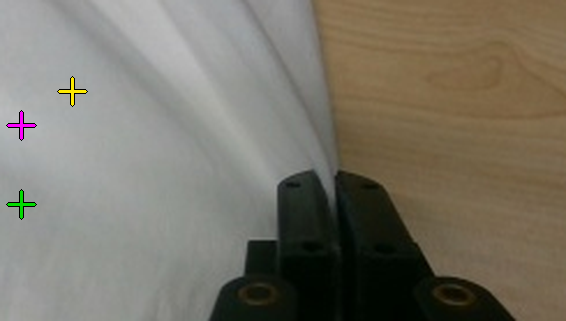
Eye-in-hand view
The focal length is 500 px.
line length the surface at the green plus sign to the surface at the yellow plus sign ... 0.033 meters.
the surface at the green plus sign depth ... 0.106 meters.
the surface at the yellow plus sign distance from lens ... 0.125 meters.
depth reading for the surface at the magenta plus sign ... 0.120 meters.
